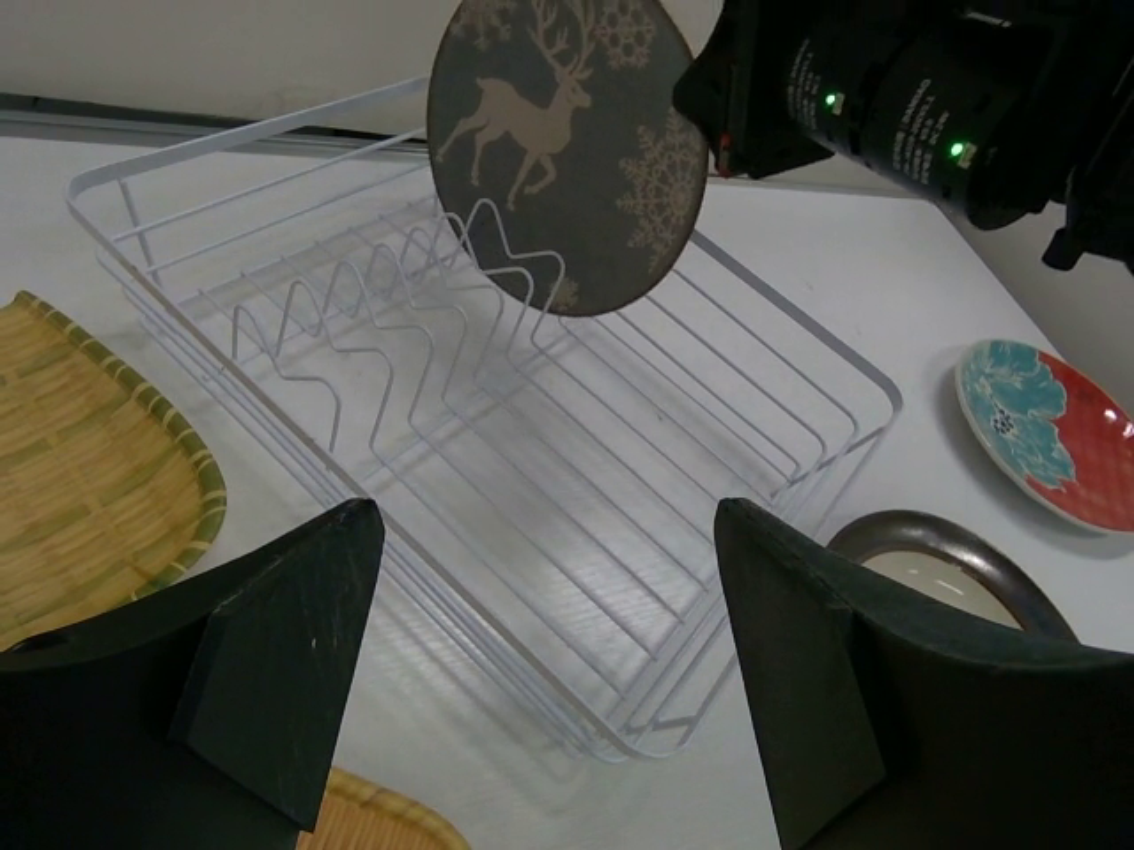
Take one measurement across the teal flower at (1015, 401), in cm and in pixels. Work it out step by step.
Physical size ~ 14.8 cm
Endpoints: (976, 347), (1072, 481)
Size in the image = sqrt((1072 - 976)**2 + (481 - 347)**2) = 165 px
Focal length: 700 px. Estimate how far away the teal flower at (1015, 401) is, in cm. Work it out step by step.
Distance from the camera = focal length * physical size / size in the image = 700 * 14.8 / 165 = 62.8 cm
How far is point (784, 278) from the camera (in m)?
0.689
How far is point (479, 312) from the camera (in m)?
0.542
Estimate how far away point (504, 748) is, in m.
0.362
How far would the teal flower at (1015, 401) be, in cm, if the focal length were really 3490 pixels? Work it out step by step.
Distance from the camera = focal length * physical size / size in the image = 3490 * 14.8 / 165 = 313.0 cm
